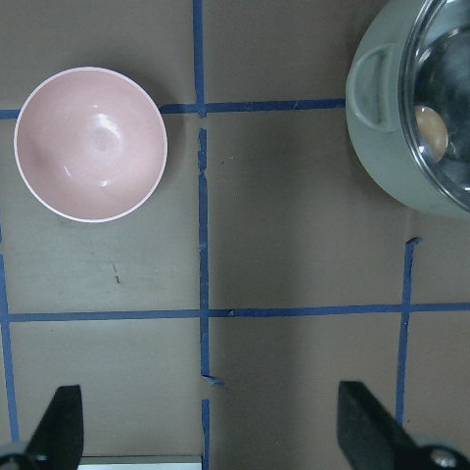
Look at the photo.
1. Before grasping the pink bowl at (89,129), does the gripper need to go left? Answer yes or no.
Yes
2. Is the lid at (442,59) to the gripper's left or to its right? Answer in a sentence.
Relative to the gripper, the lid at (442,59) is on the right.
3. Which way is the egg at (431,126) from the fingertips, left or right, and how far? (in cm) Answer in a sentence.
Compared with the fingertips, the egg at (431,126) sits off to the side by 22.6 centimeters right.
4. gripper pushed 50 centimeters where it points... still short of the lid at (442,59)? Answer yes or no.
No
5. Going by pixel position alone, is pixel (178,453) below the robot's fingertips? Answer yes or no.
Yes.
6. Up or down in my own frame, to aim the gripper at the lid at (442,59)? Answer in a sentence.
To aim directly at the lid at (442,59), the end effector must shift, in its own frame, up.
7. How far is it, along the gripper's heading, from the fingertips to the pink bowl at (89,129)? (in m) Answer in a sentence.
The along-axis distance from the fingertips to the pink bowl at (89,129) works out to 0.350 meters.
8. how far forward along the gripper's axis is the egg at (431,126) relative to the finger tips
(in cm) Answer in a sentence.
Along the gripper's pointing direction, the egg at (431,126) lies ahead of the fingertips by 26.9 centimeters.
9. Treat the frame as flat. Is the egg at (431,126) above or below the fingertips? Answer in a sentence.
The egg at (431,126) appears above the fingertips in the frame.
